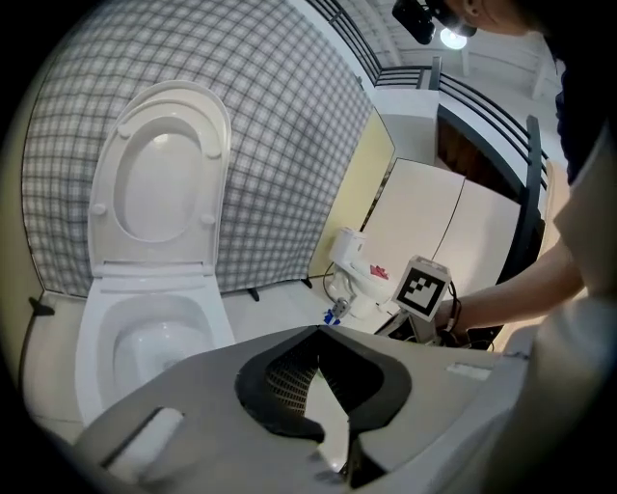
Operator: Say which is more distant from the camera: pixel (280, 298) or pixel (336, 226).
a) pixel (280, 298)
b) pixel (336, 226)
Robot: b)
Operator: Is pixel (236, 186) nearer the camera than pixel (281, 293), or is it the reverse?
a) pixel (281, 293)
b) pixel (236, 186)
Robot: b)
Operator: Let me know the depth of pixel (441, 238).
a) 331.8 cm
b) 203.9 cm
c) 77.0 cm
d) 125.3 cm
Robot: d)
